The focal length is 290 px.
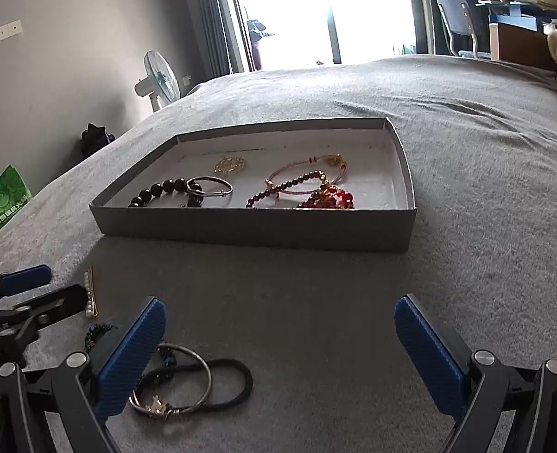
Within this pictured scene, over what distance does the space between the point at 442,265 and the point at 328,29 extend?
8.859ft

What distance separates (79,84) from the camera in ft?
3.967

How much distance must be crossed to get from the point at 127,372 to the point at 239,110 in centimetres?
57.1

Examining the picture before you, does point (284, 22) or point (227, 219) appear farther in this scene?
point (284, 22)

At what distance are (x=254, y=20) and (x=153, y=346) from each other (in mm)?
3228

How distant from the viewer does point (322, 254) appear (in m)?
0.194

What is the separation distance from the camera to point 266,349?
0.467 ft

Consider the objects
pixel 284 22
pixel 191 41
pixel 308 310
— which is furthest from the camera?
pixel 284 22

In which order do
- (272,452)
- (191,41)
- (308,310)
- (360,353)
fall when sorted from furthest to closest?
(191,41), (308,310), (360,353), (272,452)

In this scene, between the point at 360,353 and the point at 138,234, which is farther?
the point at 138,234

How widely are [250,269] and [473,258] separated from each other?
0.505ft

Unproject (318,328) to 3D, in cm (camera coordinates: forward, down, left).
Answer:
(14.8, 5.6, -2.2)

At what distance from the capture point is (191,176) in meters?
0.334

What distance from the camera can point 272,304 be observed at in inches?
6.52

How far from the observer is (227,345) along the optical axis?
0.482 feet

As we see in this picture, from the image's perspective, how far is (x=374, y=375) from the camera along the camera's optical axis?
0.392 ft

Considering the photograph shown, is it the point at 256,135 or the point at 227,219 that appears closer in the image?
the point at 227,219

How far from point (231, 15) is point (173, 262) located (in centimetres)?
264.4

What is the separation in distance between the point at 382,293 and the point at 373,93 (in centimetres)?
50.9

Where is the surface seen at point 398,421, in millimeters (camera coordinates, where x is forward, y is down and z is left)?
(98, 88, -54)

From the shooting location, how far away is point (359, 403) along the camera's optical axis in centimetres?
11.0

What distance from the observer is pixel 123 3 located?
51.88 inches

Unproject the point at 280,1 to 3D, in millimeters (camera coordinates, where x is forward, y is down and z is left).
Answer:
(2194, -2243, -19)
